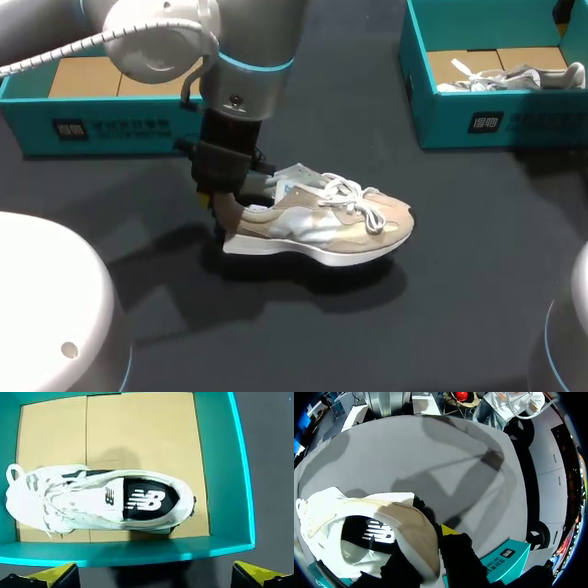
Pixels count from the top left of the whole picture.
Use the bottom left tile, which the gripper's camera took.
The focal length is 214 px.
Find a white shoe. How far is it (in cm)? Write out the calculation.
Location: (96, 499)
Endpoints: (100, 470), (100, 530)
Size in pixels = 530 − 470 = 60 px
Real size ≈ 7.6 cm
Distance = focal length × real size / size in pixels = 214 × 7.6 / 60 = 27.1 cm
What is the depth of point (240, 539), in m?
0.26
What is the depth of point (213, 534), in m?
0.36
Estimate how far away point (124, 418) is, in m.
0.37
